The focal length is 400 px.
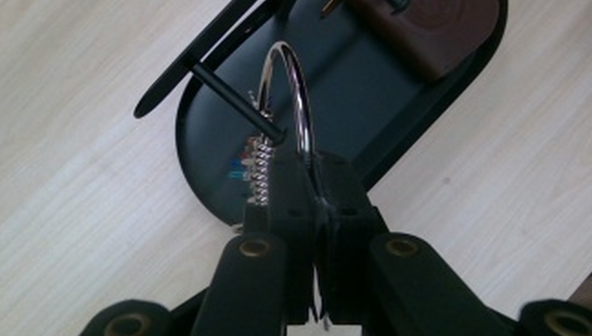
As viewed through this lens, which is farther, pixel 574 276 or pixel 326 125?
pixel 574 276

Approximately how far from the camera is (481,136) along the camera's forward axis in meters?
0.34

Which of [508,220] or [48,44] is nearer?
[48,44]

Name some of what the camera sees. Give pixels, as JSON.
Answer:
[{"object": "large silver key ring", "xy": [295, 95]}]

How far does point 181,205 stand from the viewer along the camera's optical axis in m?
0.30

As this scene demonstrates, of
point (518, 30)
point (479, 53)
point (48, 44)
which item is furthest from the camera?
point (518, 30)

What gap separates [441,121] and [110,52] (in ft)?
0.89

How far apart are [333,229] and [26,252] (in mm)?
298

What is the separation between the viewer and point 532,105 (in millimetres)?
351

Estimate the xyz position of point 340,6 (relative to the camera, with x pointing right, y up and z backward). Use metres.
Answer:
(0.035, 0.130, -0.318)

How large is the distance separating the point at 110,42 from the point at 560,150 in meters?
0.38

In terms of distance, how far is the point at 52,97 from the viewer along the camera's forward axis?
0.28 metres

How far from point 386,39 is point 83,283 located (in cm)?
30.1

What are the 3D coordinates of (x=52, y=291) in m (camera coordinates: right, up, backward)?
(-0.185, -0.094, -0.289)

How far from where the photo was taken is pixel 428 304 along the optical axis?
0.197 feet

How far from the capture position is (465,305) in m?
0.06

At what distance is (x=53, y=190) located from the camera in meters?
0.29

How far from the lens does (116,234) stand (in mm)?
295
